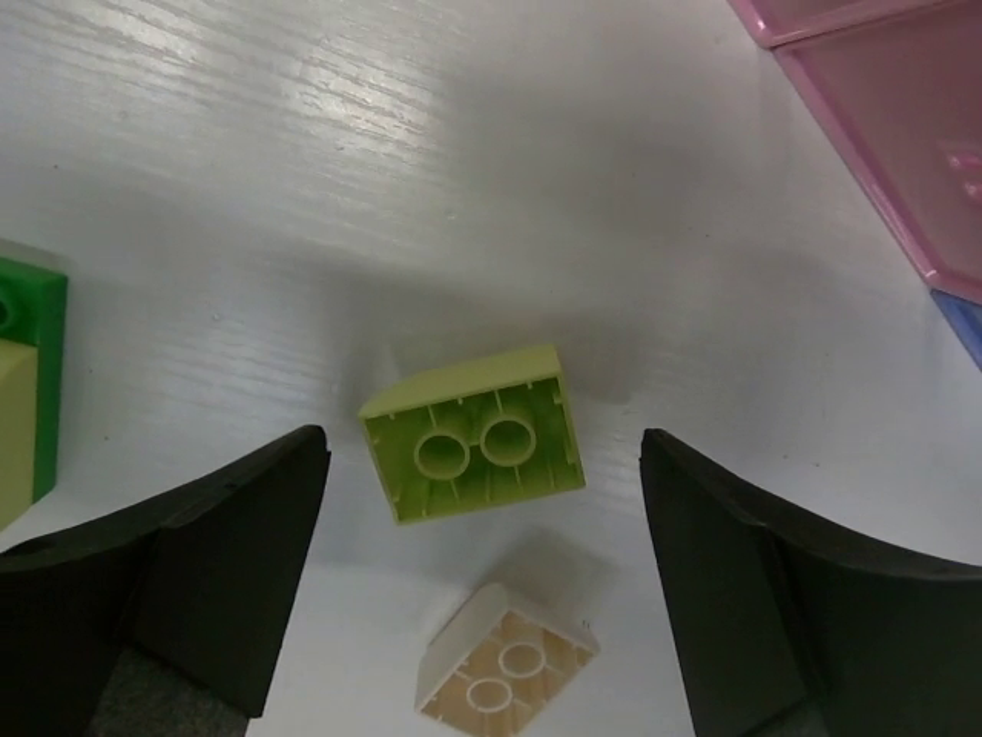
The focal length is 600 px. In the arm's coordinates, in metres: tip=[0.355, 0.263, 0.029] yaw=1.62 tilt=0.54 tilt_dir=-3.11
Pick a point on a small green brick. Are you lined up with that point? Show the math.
Small green brick: pixel (471, 436)
Where the gripper would land: (480, 441)
Gap right in the picture ≈ -0.002 m
Gap up in the picture ≈ 0.004 m
Picture right, in the arm's axes = (cos(yaw), sin(yaw)) = (cos(1.62), sin(1.62)) = (-0.049, 0.999)
Picture up, in the arm's axes = (-sin(yaw), cos(yaw)) = (-0.999, -0.049)
Move = gap right × picture right + gap up × picture up = -0.002 × (-0.049, 0.999) + 0.004 × (-0.999, -0.049) = (-0.004, -0.002) m
New position = tip + move = (0.355, 0.263) + (-0.004, -0.002) = (0.351, 0.261) m
Length of the move = √((-0.004)² + (-0.002)²) = 0.004 m
Lined up (within 0.02 m)? 0.004 < 0.02, so yes
